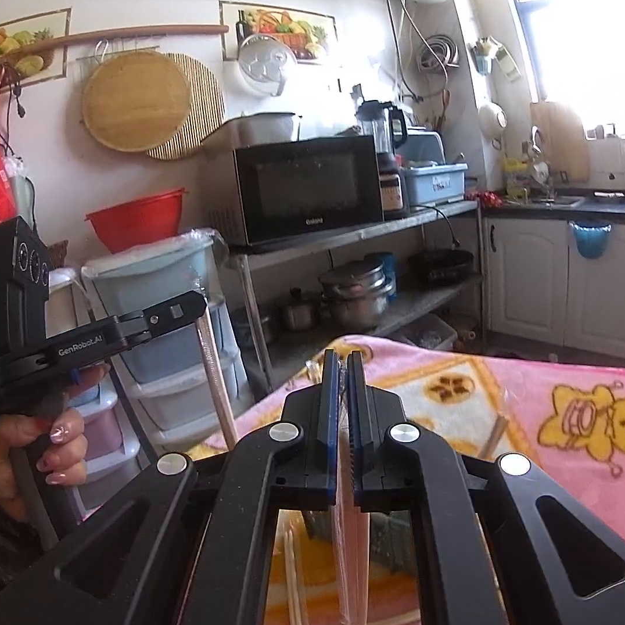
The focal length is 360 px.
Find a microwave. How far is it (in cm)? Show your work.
Pixel: (262, 191)
Edge pixels: (283, 142), (296, 235)
Span in the image = √((296 − 283)² + (235 − 142)²) = 94 px
Real span ≈ 25.1 cm
Depth = focal length × real span ÷ span in the image = 360 × 25.1 ÷ 94 = 96.1 cm
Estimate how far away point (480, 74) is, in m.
1.682
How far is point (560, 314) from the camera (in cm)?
139.0
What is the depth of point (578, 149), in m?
1.539
